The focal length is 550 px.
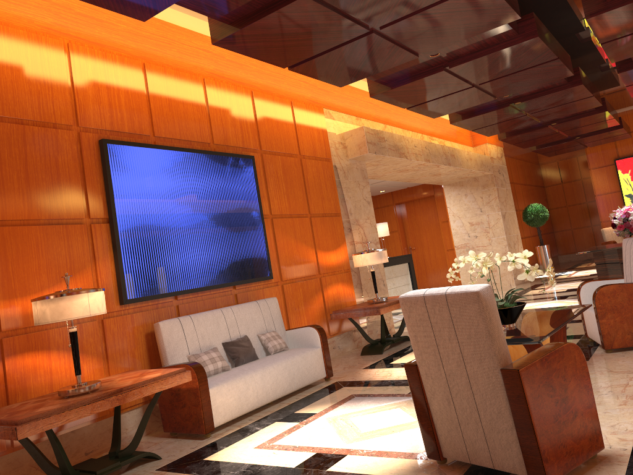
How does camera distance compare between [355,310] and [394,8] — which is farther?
[355,310]

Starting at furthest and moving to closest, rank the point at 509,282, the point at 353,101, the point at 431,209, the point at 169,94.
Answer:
1. the point at 431,209
2. the point at 509,282
3. the point at 353,101
4. the point at 169,94

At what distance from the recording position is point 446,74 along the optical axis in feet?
22.4

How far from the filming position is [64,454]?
3381 millimetres

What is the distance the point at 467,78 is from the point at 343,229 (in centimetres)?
263

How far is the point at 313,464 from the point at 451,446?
91cm

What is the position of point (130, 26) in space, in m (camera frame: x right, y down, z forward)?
(-1.83, -1.86, 5.38)

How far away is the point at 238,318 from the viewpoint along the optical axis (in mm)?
5384

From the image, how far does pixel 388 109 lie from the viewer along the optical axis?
32.5 ft

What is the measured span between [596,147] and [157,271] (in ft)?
49.4

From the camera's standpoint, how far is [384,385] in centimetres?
510

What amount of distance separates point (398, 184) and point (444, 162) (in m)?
3.30

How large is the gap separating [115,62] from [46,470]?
136 inches

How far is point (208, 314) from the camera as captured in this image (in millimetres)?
5129

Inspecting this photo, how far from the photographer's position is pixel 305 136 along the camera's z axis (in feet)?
24.5

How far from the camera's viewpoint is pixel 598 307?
16.0 ft

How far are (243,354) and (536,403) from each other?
10.3 ft

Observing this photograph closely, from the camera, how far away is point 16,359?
3.91 meters

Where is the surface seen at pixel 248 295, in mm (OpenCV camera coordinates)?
(-744, 875, 5968)

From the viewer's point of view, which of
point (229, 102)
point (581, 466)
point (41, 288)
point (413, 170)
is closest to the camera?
point (581, 466)

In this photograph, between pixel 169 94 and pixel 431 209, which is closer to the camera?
pixel 169 94

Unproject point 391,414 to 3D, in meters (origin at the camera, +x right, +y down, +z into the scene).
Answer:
(0.56, 1.49, 4.12)

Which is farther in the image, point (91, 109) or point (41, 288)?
point (91, 109)
